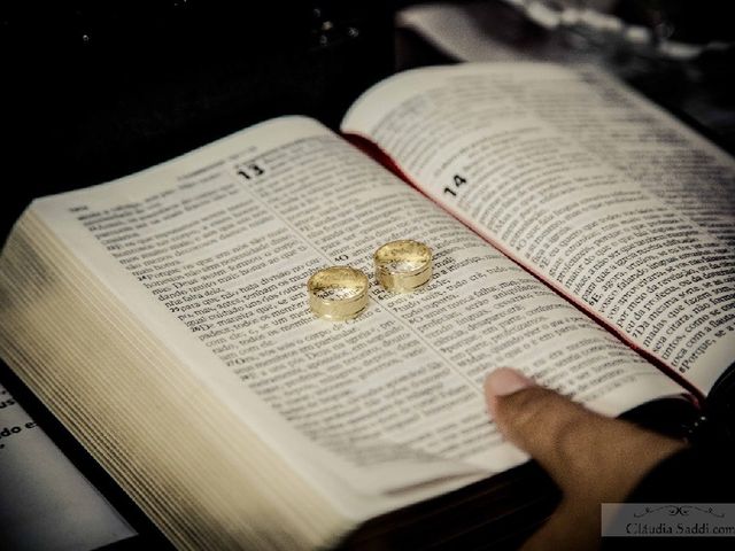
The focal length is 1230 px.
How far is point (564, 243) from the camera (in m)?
0.488
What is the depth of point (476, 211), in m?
0.511
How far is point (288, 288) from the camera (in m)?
0.464
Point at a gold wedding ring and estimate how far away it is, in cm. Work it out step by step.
Location: (338, 293)
Endpoints: (309, 295), (366, 289)
Apparent size = √((366 - 309)² + (295 - 289)²) = 57 px
Actual size ≈ 2.1 cm
Distance from the camera = focal length × actual size / apparent size = 1230 × 2.1 / 57 = 45.3 cm
